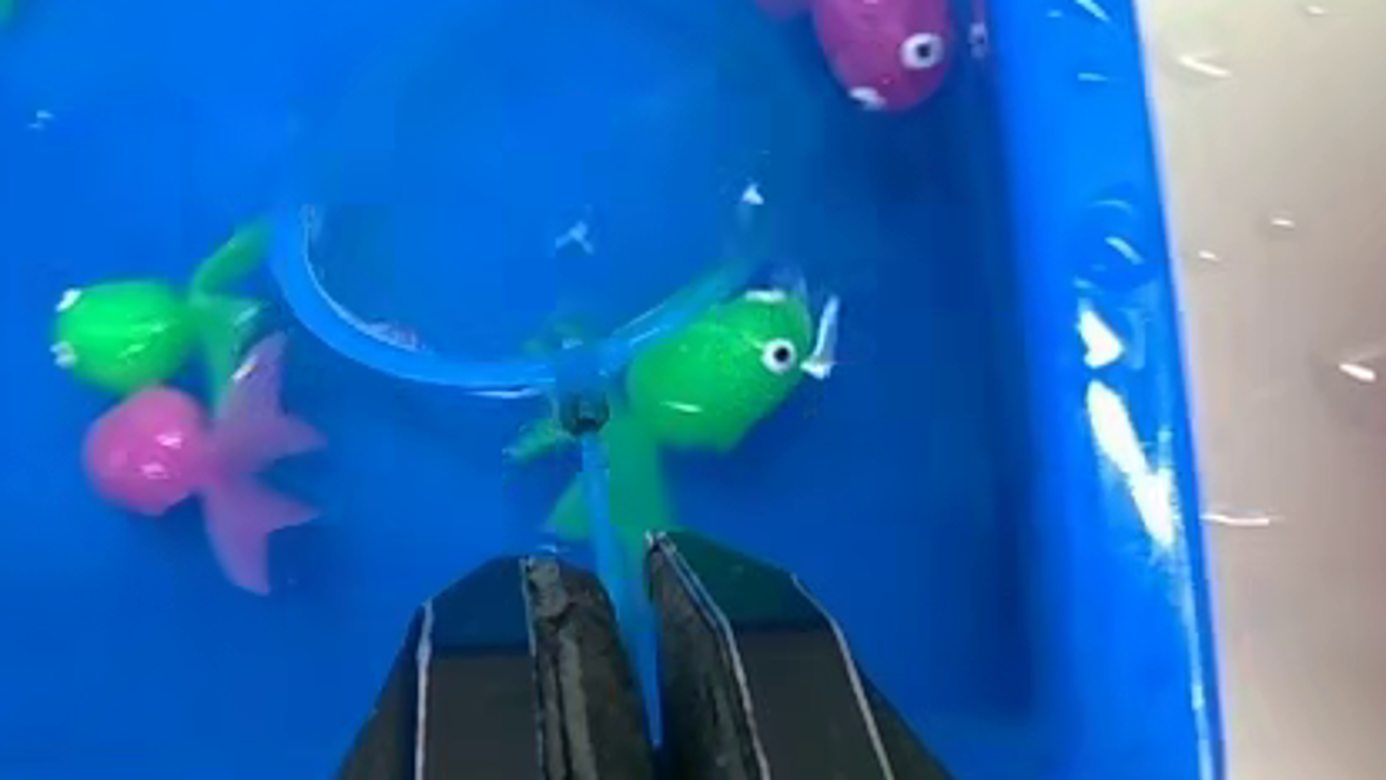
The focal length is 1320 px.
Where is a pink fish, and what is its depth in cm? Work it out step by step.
Location: (175, 456)
Edges: (178, 390), (262, 591)
Apparent size = √((262 - 178)² + (591 - 390)²) = 218 px
Actual size ≈ 3.1 cm
Distance = focal length × actual size / apparent size = 1320 × 3.1 / 218 = 18.8 cm
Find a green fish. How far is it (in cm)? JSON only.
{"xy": [721, 373], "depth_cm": 14.2}
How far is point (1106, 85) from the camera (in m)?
0.109
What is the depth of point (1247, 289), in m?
0.164
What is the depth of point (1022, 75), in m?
0.112
